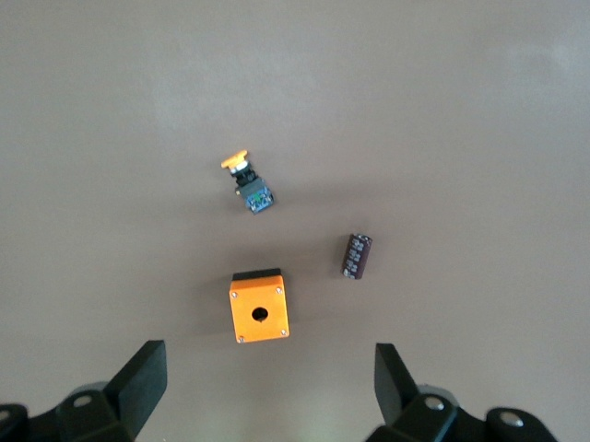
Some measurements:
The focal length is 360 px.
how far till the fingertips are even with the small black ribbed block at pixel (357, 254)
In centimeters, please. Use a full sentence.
The forward distance from the fingertips along the gripper's axis to the small black ribbed block at pixel (357, 254) is 34.7 centimeters.
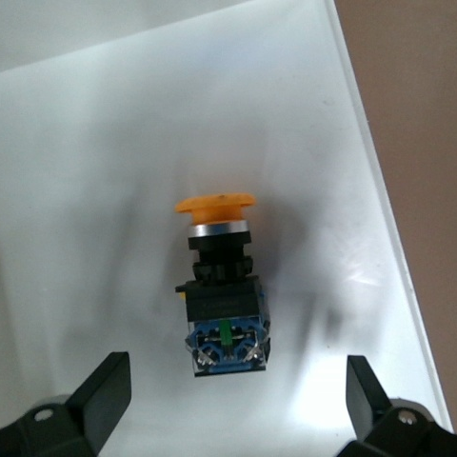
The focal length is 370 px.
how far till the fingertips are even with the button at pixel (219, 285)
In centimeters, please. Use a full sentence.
The forward distance from the fingertips along the gripper's axis to the button at pixel (219, 285) is 0.6 centimeters.
